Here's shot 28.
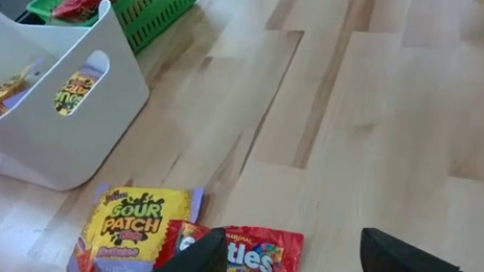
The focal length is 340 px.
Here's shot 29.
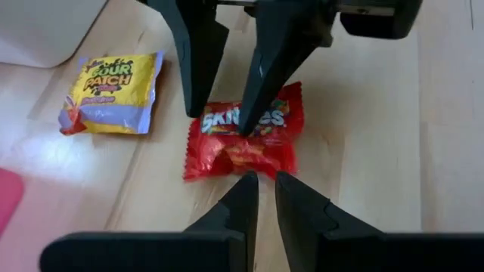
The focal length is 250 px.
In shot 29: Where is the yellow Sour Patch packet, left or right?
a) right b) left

b

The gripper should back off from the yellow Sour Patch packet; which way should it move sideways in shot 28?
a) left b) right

b

